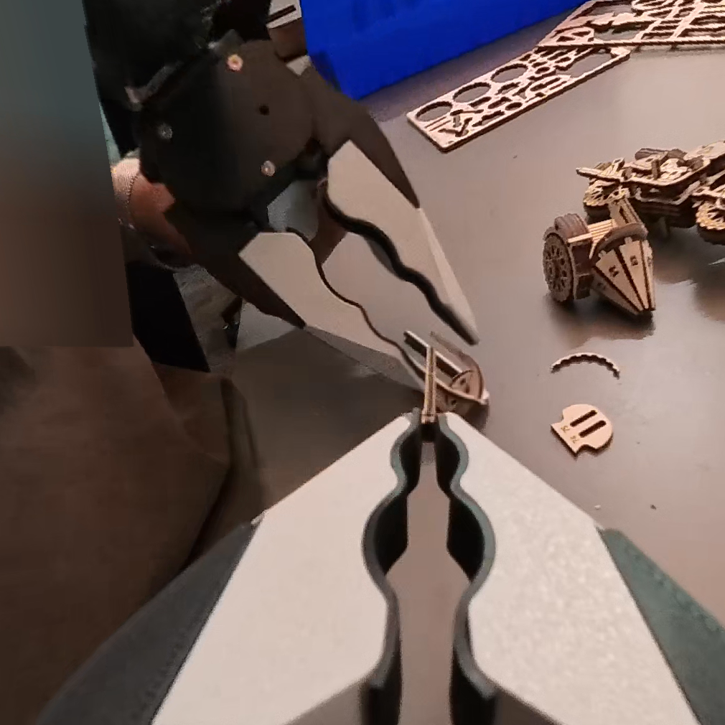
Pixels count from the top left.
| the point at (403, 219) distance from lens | 10.6 in |
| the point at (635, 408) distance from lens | 9.7 in |
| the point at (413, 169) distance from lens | 19.2 in |
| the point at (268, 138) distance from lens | 10.5 in |
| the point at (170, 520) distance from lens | 10.1 in |
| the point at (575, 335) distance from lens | 11.6 in |
